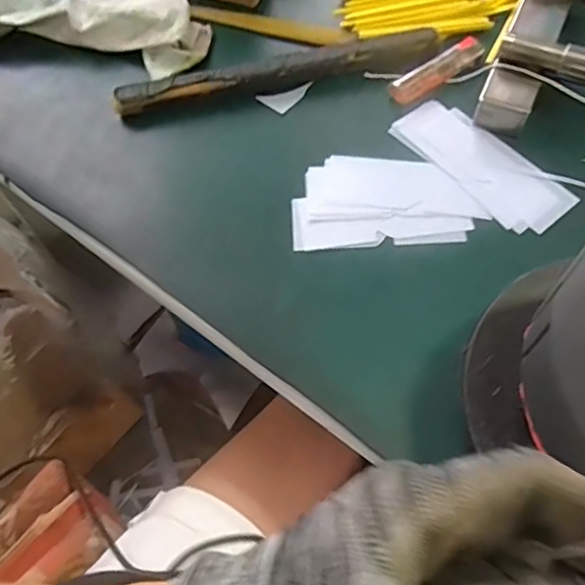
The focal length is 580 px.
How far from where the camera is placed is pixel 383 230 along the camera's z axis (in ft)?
1.337

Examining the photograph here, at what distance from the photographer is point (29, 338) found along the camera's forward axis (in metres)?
0.723

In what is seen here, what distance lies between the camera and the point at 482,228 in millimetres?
407

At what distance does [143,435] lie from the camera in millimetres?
1031

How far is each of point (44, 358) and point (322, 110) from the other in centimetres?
49.7

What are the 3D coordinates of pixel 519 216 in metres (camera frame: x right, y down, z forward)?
(0.159, -0.053, 0.406)

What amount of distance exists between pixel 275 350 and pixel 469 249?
150 mm

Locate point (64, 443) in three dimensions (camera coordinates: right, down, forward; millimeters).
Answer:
(-310, 206, 789)

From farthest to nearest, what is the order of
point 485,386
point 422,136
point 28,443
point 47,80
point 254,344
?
point 28,443
point 47,80
point 422,136
point 254,344
point 485,386

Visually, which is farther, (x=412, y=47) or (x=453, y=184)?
(x=412, y=47)

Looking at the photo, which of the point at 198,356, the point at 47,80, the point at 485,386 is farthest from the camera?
the point at 198,356

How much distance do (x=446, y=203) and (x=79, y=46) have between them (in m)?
0.337

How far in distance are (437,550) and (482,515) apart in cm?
1.6

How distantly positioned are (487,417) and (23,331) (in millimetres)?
589

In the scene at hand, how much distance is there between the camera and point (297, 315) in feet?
1.292

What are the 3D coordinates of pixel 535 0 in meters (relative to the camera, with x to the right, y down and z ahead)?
(0.196, -0.236, 0.469)

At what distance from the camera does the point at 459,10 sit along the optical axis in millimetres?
486

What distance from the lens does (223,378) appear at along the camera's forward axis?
106.0 cm

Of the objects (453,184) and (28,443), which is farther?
(28,443)

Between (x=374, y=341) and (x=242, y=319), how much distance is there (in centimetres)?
9.0

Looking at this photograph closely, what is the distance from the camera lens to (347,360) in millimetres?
385

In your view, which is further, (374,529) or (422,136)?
(422,136)

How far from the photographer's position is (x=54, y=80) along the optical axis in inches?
19.31
